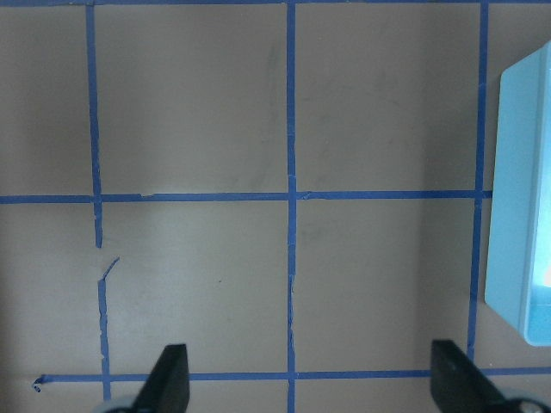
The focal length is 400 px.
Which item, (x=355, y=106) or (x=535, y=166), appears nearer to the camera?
(x=535, y=166)

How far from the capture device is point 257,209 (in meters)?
0.508

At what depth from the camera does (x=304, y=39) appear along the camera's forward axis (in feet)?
1.597

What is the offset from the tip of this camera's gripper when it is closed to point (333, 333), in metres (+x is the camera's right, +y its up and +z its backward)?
(0.059, -0.111, -0.367)

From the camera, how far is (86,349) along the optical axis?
1.719ft

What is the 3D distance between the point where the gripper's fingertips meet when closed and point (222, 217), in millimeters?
362

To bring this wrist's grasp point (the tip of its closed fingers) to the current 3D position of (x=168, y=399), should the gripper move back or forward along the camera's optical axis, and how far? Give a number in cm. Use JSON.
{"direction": "back", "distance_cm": 4.0}

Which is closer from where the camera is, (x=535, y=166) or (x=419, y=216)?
(x=535, y=166)

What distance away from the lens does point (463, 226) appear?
514 millimetres

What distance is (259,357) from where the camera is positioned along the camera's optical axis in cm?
52.8

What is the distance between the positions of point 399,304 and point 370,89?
279 millimetres

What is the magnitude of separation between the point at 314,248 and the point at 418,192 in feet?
0.496

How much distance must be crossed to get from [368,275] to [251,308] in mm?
159

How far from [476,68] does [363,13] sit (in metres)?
0.156

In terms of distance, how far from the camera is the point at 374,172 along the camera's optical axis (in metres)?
0.505

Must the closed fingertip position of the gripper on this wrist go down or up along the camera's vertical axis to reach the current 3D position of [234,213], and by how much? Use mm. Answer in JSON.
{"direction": "up", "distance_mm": 47}

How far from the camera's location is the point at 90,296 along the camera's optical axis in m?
0.517

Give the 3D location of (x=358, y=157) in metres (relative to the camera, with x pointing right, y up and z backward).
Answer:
(0.098, 0.059, -0.503)

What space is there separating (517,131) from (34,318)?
64.5 centimetres

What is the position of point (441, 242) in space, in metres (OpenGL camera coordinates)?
(0.208, -0.050, -0.516)

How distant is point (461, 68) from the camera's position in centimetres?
49.3

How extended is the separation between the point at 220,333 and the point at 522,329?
14.07 inches

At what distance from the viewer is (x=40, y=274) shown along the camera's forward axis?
0.513 metres

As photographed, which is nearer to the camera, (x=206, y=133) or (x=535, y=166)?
(x=535, y=166)

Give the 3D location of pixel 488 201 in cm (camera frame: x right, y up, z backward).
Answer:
(26.7, 0.3, -51.1)
